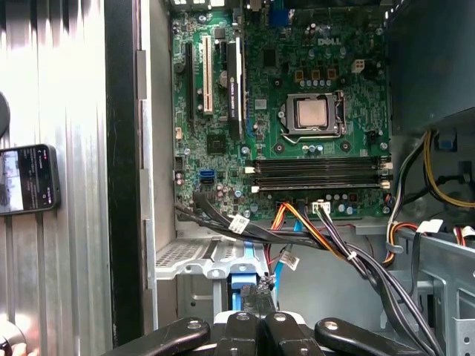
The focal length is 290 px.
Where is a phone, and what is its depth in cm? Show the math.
Position in the image: (28, 167)
Edges: (24, 147), (31, 212)
Span in pixels = √((31 − 24)² + (212 − 147)²) = 65 px
Physical span ≈ 7.8 cm
Depth = focal length × physical span / span in pixels = 290 × 7.8 / 65 = 34.8 cm
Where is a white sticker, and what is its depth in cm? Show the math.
Position in the image: (427, 226)
Edges: (419, 226), (441, 226)
Span in pixels = 441 − 419 = 22 px
Physical span ≈ 1.9 cm
Depth = focal length × physical span / span in pixels = 290 × 1.9 / 22 = 25.0 cm
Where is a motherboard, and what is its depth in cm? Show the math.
Position in the image: (280, 94)
Edges: (174, 115), (387, 111)
Span in pixels = √((387 − 174)² + (115 − 111)²) = 213 px
Physical span ≈ 24.4 cm
Depth = focal length × physical span / span in pixels = 290 × 24.4 / 213 = 33.2 cm
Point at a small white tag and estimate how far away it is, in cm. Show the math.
Position in the image: (287, 259)
Edges: (281, 255), (297, 265)
Span in pixels = √((297 − 281)² + (265 − 255)²) = 19 px
Physical span ≈ 1.8 cm
Depth = focal length × physical span / span in pixels = 290 × 1.8 / 19 = 27.5 cm
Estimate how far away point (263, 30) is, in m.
0.338
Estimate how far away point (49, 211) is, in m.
0.357
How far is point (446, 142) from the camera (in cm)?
34.0
